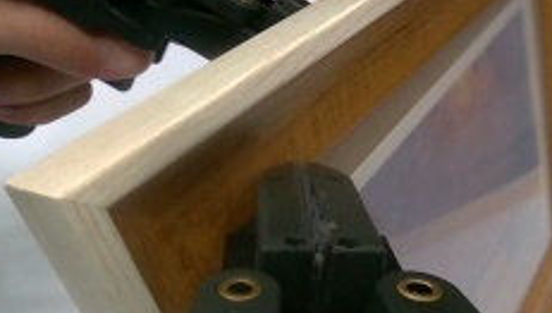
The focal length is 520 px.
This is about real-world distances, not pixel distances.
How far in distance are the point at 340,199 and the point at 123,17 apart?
0.264ft

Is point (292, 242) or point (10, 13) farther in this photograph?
point (10, 13)

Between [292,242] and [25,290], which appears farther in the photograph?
[25,290]

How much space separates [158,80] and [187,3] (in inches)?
12.83

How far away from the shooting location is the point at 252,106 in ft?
0.317

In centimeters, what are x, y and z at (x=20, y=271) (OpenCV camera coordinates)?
(-14.8, 6.6, 29.0)

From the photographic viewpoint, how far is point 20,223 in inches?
12.56

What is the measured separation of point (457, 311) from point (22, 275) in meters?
0.283

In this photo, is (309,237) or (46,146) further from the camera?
(46,146)

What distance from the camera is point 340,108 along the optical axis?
0.131m

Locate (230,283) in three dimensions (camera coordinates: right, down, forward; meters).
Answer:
(-0.006, 0.018, 0.072)

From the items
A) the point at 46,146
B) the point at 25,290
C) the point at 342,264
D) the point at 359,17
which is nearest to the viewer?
the point at 342,264

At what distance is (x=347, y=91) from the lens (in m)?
0.131

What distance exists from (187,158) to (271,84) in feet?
0.075

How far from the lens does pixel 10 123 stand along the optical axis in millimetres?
195

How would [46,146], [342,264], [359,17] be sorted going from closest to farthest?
[342,264]
[359,17]
[46,146]

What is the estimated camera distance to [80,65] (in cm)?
14.9

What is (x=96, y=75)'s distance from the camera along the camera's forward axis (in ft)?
0.499

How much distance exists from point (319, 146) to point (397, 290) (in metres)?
0.061

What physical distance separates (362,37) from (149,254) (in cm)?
7.5

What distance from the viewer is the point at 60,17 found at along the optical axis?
0.142 m

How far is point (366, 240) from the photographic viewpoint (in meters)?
0.077

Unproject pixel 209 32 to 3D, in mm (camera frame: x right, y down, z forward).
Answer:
(-18, -34, 142)
